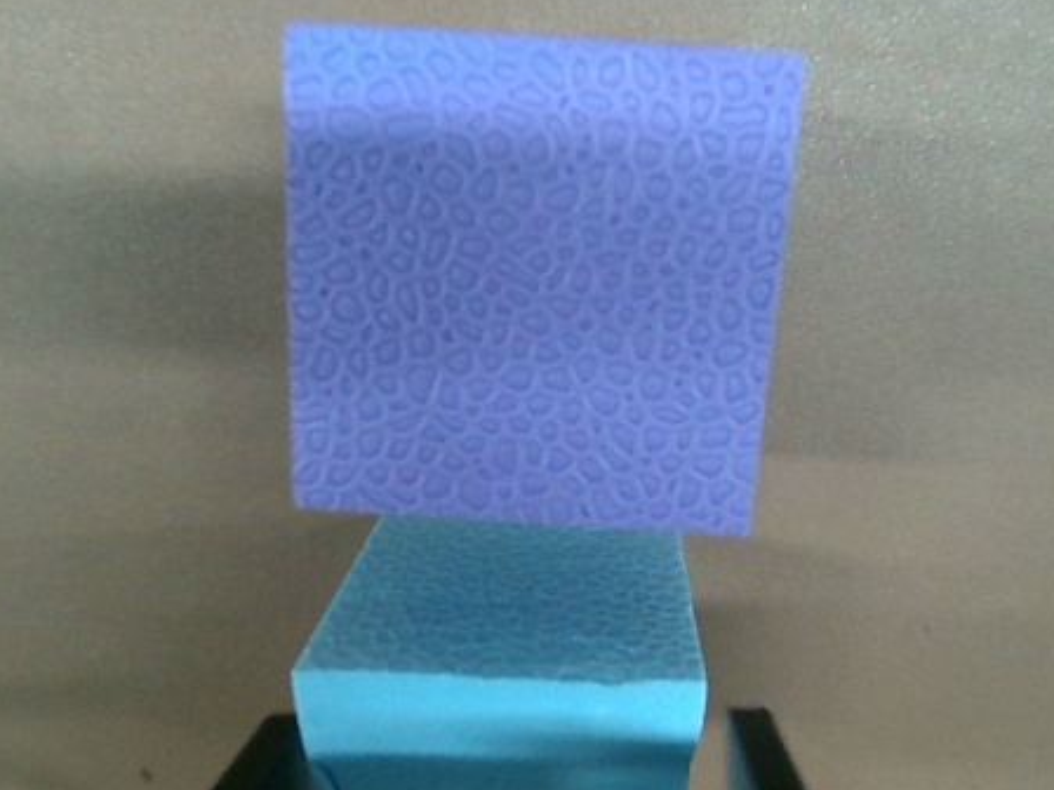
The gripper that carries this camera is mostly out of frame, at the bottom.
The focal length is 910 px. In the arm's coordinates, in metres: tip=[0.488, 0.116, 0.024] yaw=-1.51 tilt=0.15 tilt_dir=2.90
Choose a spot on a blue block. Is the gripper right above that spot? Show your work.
Blue block: at (507, 765)
Spot straight below the gripper: (522, 758)
Error right in the image ≈ 0.003 m
Error up in the image ≈ 0.027 m
Image right, in the arm's axes = (cos(yaw), sin(yaw)) = (cos(-1.51), sin(-1.51)) = (0.061, -0.998)
Image up, in the arm's axes = (-sin(yaw), cos(yaw)) = (0.998, 0.061)
Move = error right × image right + error up × image up = 0.003 × (0.061, -0.998) + 0.027 × (0.998, 0.061) = (0.027, -0.001) m
New position = tip + move = (0.488, 0.116) + (0.027, -0.001) = (0.515, 0.115) m
Distance to move = √(0.027² + (-0.001)²) = 0.027 m
Lined up (within 0.02 m)? 0.027 ≥ 0.02, so no
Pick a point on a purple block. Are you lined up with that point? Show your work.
Purple block: at (537, 278)
Spot straight below the gripper: (522, 758)
Error right in the image ≈ 0.008 m
Error up in the image ≈ 0.090 m
Image right, in the arm's axes = (cos(yaw), sin(yaw)) = (cos(-1.51), sin(-1.51)) = (0.061, -0.998)
Image up, in the arm's axes = (-sin(yaw), cos(yaw)) = (0.998, 0.061)
Move = error right × image right + error up × image up = 0.008 × (0.061, -0.998) + 0.090 × (0.998, 0.061) = (0.090, -0.002) m
New position = tip + move = (0.488, 0.116) + (0.090, -0.002) = (0.578, 0.114) m
Distance to move = √(0.090² + (-0.002)²) = 0.090 m
Lined up (within 0.02 m)? 0.090 ≥ 0.02, so no
